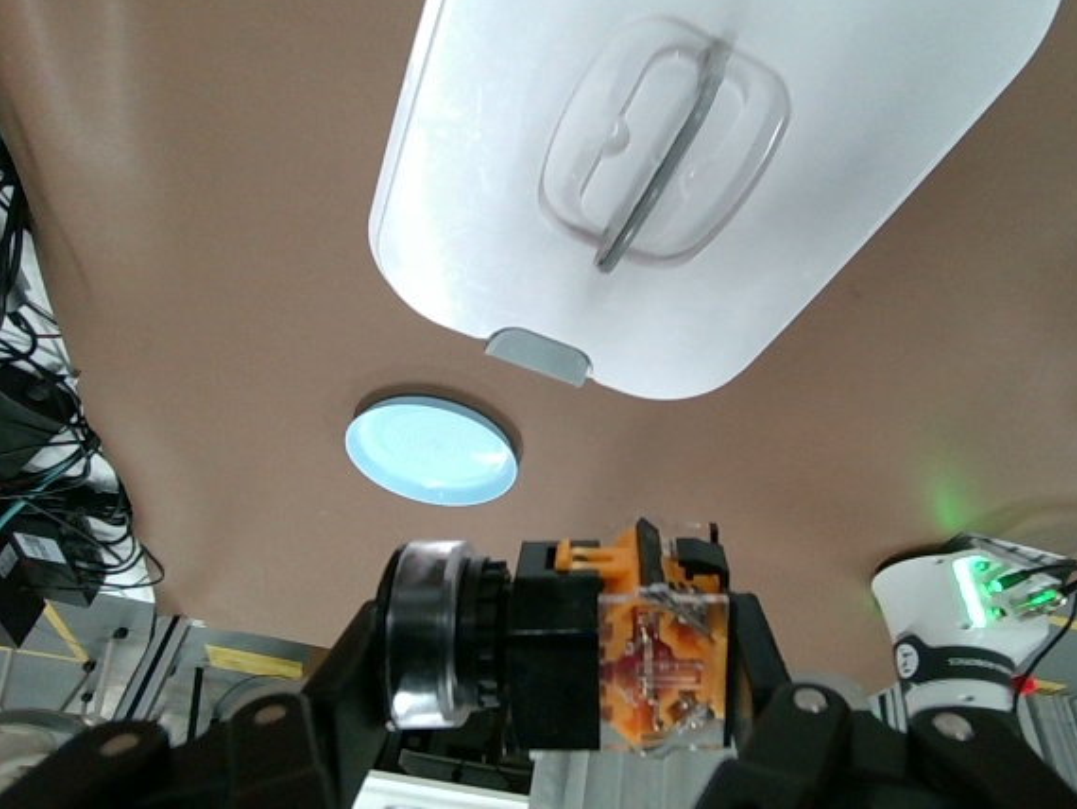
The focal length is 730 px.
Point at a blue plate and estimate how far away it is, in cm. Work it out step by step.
Position in the image: (433, 450)
Opposite edges: (347, 429), (516, 471)
Size in pixels = sqrt((516 - 347)^2 + (471 - 429)^2) = 174 px
True size: about 18.1 cm
Distance = focal length * true size / size in pixels = 730 * 18.1 / 174 = 75.9 cm
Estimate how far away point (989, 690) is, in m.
0.748
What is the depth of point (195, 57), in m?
0.483
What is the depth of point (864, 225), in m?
0.370
